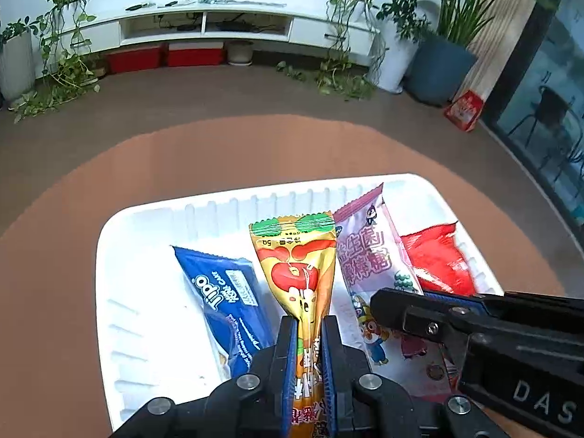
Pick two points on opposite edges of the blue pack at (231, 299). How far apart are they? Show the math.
Real size ≈ 3.6 cm
Opposite edges: (203, 312), (257, 288)
Apparent size = sqrt((257 - 203)^2 + (312 - 288)^2) = 59 px
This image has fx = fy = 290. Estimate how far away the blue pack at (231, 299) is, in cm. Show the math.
Depth = focal length * real size / apparent size = 290 * 3.6 / 59 = 17.7 cm
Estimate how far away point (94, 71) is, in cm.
109.7
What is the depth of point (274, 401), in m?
0.074
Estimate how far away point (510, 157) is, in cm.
188.9
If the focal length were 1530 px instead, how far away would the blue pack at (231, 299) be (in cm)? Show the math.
Depth = focal length * real size / apparent size = 1530 * 3.6 / 59 = 93.4 cm
